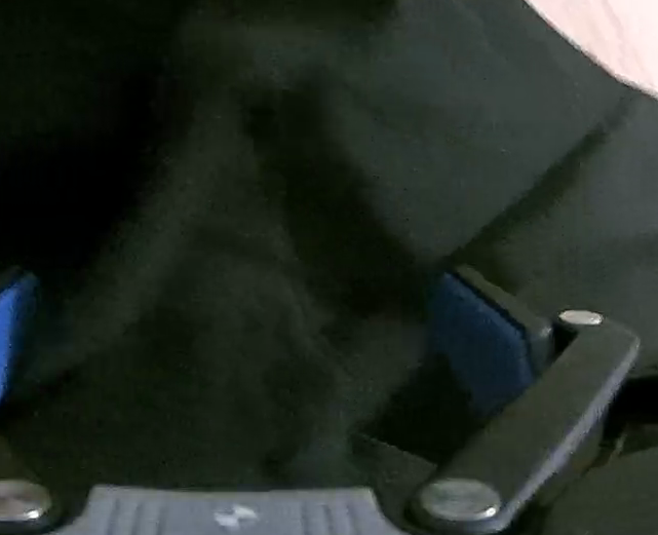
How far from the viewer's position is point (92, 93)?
209mm

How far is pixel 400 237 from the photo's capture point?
0.275 m

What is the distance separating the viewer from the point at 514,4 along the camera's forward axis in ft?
1.452

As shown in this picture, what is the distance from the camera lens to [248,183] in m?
0.237

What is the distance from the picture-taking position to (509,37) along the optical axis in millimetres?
418

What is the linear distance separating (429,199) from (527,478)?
0.230m

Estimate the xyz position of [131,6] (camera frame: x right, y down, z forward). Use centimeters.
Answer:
(-6.4, -8.4, 23.2)

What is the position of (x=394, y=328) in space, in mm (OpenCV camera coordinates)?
(22, 20, 252)

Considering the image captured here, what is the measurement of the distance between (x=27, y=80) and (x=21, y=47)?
0.041 ft

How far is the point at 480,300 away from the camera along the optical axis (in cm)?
12.3

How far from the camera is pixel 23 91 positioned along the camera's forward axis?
0.638 feet

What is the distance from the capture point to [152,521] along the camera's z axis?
63 millimetres

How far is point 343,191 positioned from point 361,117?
3.8 centimetres

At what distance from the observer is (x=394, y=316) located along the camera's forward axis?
0.835ft

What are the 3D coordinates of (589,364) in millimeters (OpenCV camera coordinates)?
(33, 13, 93)
